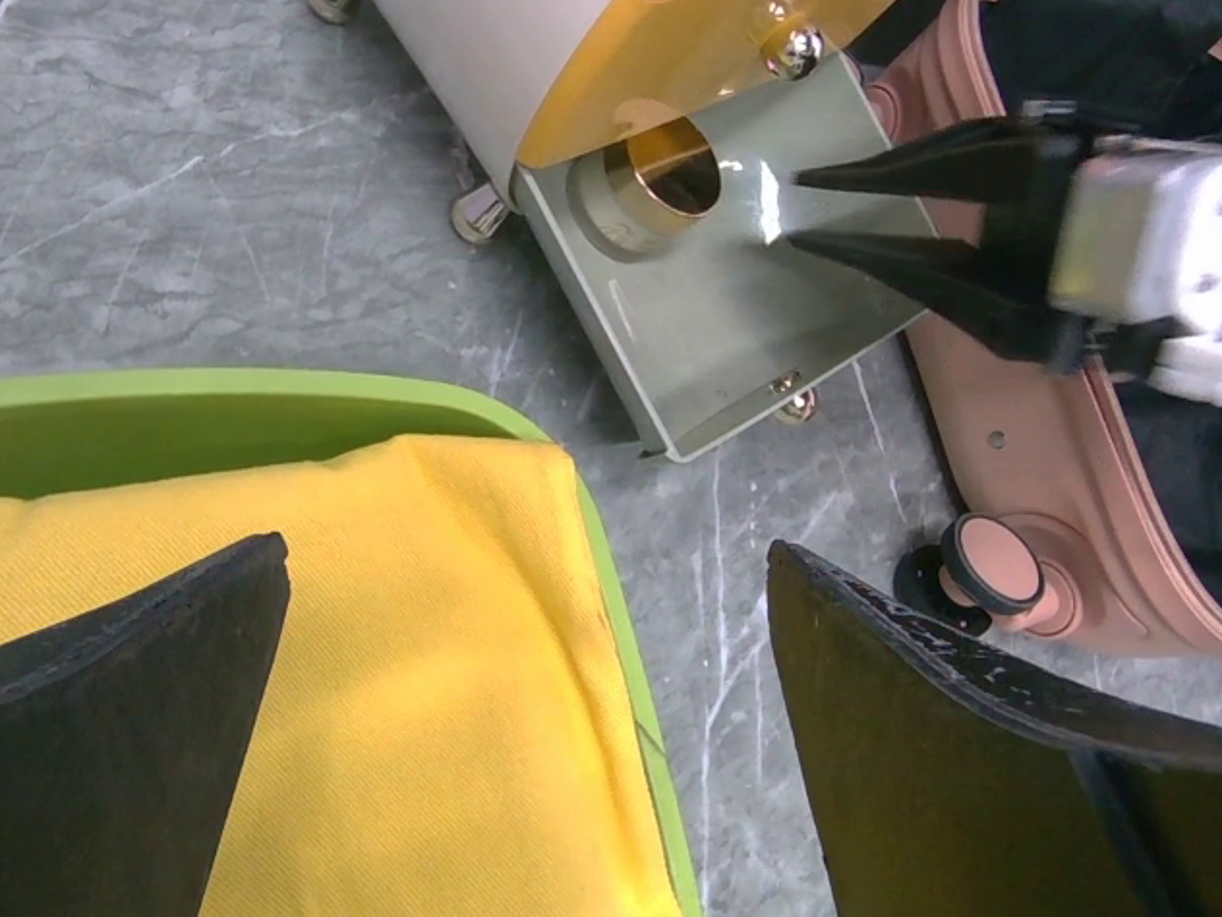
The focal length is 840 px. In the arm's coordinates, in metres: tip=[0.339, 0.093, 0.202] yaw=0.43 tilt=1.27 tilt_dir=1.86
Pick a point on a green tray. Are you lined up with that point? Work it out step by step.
Green tray: at (20, 438)
Spot straight below the gripper: (379, 636)
Error right in the picture ~ -0.102 m
Error up in the picture ~ 0.046 m
Picture right, in the arm's axes = (cos(yaw), sin(yaw)) = (cos(0.43), sin(0.43)) = (0.909, 0.417)
Picture up, in the arm's axes = (-sin(yaw), cos(yaw)) = (-0.417, 0.909)
Move = error right * picture right + error up * picture up = -0.102 * (0.909, 0.417) + 0.046 * (-0.417, 0.909) = (-0.112, -0.001) m
Goal = tip + move = (0.339, 0.093) + (-0.112, -0.001) = (0.227, 0.092) m
Distance to move = sqrt((-0.112)**2 + (-0.001)**2) = 0.112 m
Lined up (within 0.02 m)? 0.112 >= 0.02, so no
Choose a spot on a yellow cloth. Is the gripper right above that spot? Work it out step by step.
Yellow cloth: at (441, 796)
Spot straight below the gripper: (379, 636)
Error right in the picture ~ 0.022 m
Error up in the picture ~ -0.044 m
Picture right, in the arm's axes = (cos(yaw), sin(yaw)) = (cos(0.43), sin(0.43)) = (0.909, 0.417)
Picture up, in the arm's axes = (-sin(yaw), cos(yaw)) = (-0.417, 0.909)
Move = error right * picture right + error up * picture up = 0.022 * (0.909, 0.417) + (-0.044) * (-0.417, 0.909) = (0.038, -0.031) m
Goal = tip + move = (0.339, 0.093) + (0.038, -0.031) = (0.377, 0.062) m
Distance to move = sqrt(0.038**2 + (-0.031)**2) = 0.049 m
Lined up (within 0.02 m)? 0.049 >= 0.02, so no
